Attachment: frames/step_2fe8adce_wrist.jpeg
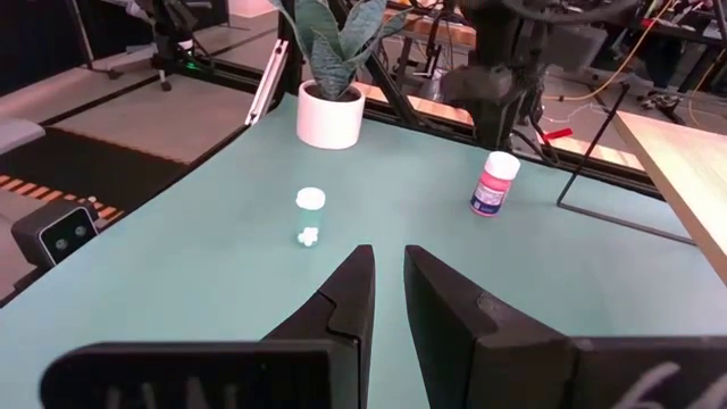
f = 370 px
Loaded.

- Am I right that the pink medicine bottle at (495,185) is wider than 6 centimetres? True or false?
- False.
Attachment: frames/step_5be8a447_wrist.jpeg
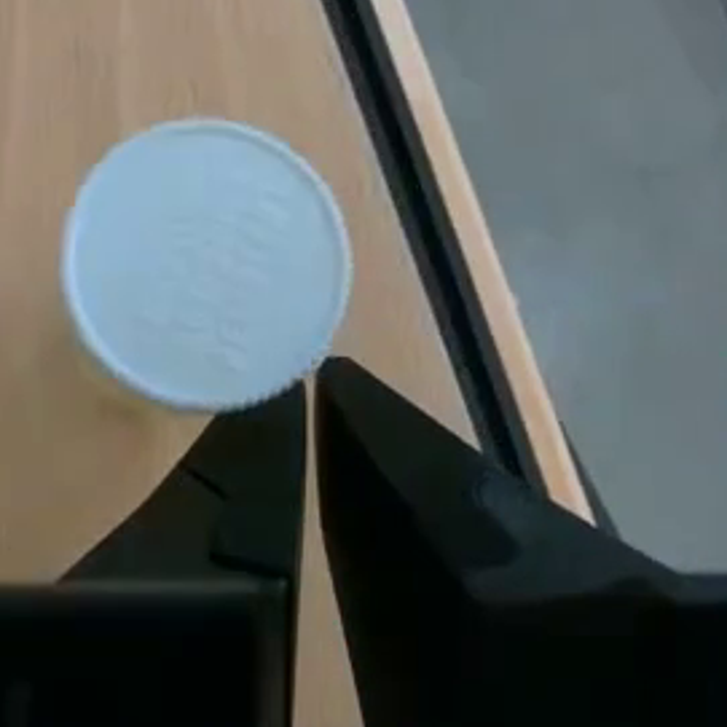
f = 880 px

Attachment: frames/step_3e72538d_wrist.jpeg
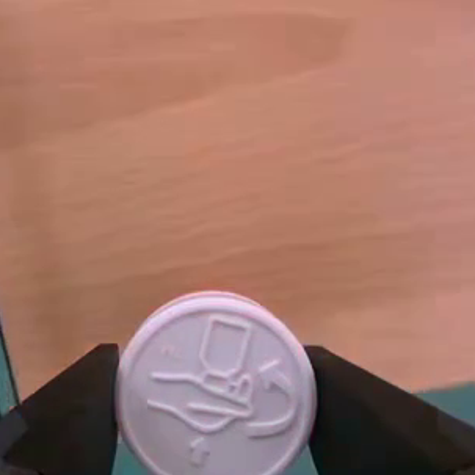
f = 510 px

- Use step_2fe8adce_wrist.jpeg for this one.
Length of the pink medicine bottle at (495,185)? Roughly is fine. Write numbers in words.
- Eight centimetres.
